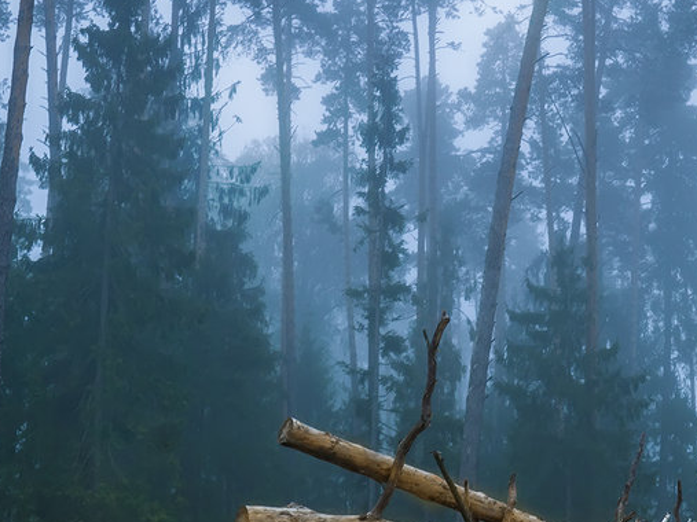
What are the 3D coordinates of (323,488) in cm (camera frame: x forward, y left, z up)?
(2741, 64, -624)

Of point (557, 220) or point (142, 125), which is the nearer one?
point (142, 125)

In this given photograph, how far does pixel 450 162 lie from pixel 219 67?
14958 millimetres

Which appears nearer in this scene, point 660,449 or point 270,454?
point 270,454

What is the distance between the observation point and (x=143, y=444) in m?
22.1

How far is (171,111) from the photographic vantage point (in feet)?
79.5

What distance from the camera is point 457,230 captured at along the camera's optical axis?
38.4 meters

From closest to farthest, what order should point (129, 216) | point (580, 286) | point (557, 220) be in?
1. point (129, 216)
2. point (580, 286)
3. point (557, 220)

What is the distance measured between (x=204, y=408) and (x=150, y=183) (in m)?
5.93

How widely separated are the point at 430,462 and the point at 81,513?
29.1ft

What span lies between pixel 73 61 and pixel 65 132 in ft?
13.9

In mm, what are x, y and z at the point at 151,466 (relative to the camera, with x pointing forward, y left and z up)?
(22195, 4185, -4468)

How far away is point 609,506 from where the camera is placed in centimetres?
2550

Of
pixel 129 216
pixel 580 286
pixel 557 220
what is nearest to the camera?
pixel 129 216

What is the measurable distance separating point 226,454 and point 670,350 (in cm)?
2075

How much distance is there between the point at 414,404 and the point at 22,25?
47.5ft

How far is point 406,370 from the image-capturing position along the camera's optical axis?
2767cm

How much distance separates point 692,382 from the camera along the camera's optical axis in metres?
43.8

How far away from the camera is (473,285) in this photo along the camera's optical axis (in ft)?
131

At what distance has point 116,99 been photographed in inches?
925

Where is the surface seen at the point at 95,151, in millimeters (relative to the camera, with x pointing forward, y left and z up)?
(23464, 5527, 2390)

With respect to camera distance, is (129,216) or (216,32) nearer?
(129,216)

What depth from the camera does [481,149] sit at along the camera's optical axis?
4264 cm
